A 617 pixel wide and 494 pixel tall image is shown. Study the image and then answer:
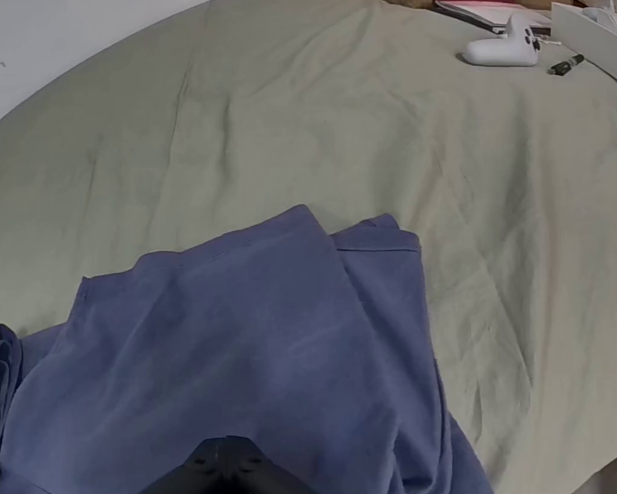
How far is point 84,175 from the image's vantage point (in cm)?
31.5

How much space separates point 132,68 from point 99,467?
0.644 meters

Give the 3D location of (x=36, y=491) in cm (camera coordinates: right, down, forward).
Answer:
(-15.6, 14.5, 11.8)

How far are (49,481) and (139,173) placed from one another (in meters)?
0.268

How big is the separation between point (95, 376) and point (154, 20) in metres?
1.046

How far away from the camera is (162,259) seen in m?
0.207

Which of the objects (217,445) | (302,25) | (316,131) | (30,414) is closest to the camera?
(217,445)

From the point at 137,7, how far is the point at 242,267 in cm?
101.8

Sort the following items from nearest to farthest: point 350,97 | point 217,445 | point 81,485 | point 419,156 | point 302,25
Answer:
point 217,445, point 81,485, point 419,156, point 350,97, point 302,25

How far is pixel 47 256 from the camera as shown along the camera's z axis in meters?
0.247

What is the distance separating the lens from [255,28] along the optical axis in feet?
1.659

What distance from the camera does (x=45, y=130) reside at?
461 mm

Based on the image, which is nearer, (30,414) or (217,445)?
(217,445)

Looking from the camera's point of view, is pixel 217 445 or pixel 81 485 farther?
pixel 81 485

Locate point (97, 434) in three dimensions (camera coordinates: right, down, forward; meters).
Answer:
(-0.110, 0.100, 0.137)

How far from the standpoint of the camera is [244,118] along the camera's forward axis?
311mm

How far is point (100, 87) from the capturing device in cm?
51.5

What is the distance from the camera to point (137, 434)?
0.136 meters

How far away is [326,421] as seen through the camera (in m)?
0.120

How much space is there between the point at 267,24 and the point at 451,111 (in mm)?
388

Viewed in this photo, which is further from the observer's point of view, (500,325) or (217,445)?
(500,325)

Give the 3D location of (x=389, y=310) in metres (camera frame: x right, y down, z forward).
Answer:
(0.036, 0.026, 0.147)

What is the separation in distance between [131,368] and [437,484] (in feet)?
0.530
